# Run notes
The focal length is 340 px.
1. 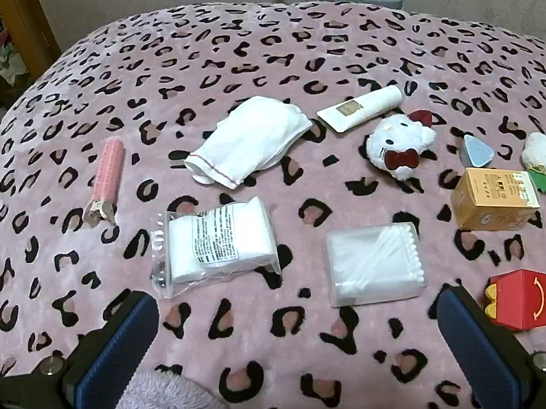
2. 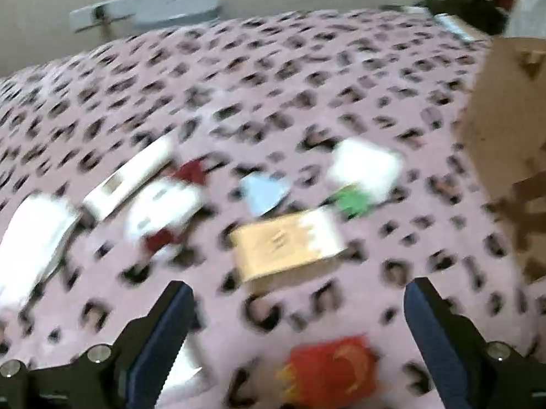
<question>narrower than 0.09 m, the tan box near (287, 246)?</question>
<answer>yes</answer>
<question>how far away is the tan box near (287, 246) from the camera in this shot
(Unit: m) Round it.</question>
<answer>0.27 m</answer>
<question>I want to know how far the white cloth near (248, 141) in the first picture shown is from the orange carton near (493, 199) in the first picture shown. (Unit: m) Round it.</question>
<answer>0.25 m</answer>
